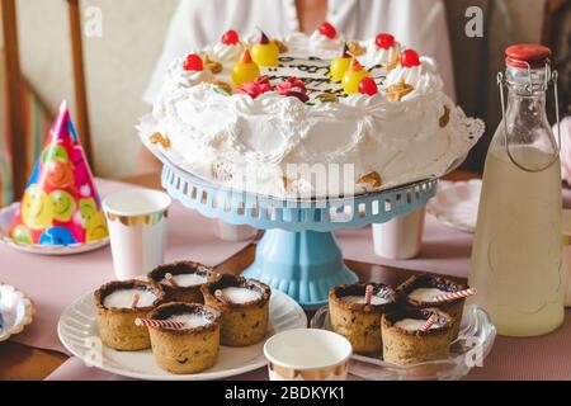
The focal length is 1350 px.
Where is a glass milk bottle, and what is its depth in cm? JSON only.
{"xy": [522, 204], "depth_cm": 131.9}
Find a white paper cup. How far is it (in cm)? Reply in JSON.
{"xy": [136, 230], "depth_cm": 143.8}
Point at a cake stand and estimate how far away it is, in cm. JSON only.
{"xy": [296, 229], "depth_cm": 133.5}
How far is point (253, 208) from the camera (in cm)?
134.6
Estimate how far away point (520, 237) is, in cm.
132.4
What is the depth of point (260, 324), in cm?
131.3
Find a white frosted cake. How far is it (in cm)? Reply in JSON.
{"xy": [308, 116], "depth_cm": 134.0}
